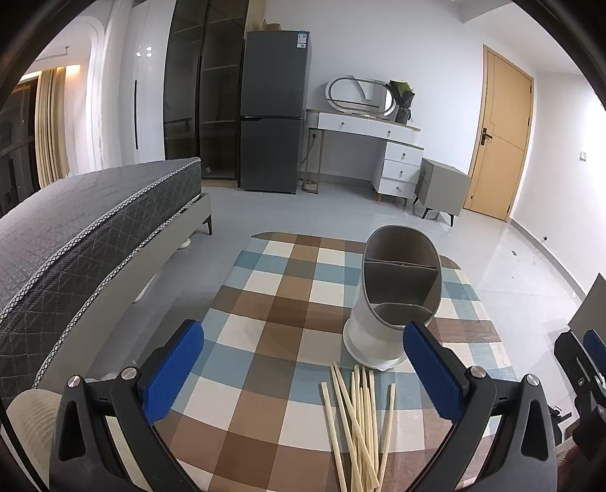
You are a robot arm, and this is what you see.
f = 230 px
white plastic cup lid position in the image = Not in this picture.
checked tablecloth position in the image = column 280, row 303
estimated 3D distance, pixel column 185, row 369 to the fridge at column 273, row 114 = 1853 millimeters.
